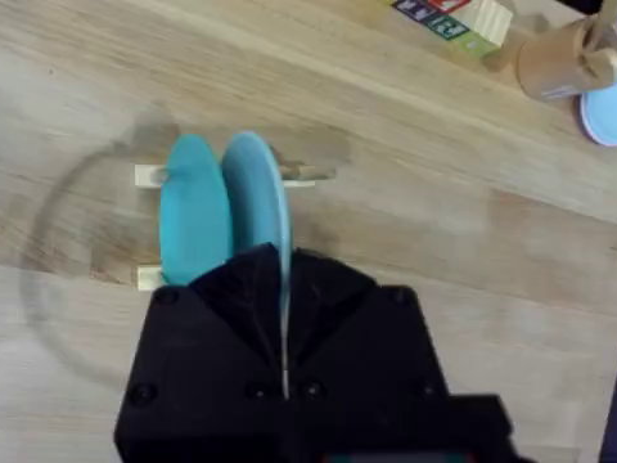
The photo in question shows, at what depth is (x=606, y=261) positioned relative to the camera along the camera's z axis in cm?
48.6

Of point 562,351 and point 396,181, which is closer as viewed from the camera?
point 396,181

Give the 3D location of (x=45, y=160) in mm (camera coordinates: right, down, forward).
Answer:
(-167, -45, 288)

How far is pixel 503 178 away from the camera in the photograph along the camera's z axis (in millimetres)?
428

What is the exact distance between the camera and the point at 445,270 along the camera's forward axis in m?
0.413

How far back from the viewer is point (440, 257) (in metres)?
0.409

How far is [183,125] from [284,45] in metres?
0.096

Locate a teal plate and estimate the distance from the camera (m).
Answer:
(193, 207), 0.257 m

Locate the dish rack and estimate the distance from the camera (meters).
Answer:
(152, 273), 0.304 meters

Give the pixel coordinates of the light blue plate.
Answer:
[255, 193]

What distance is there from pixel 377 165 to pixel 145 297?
0.665 ft

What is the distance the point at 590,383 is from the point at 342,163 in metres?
0.352

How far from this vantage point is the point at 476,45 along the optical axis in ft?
1.267

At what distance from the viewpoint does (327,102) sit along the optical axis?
35.7 centimetres

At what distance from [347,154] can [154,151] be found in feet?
0.477

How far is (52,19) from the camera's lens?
28.2cm

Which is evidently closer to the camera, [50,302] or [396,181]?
[50,302]

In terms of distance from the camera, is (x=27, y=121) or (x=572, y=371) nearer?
(x=27, y=121)

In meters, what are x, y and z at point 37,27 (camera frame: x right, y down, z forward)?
(-0.168, -0.127, 0.280)

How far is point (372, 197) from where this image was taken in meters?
0.379
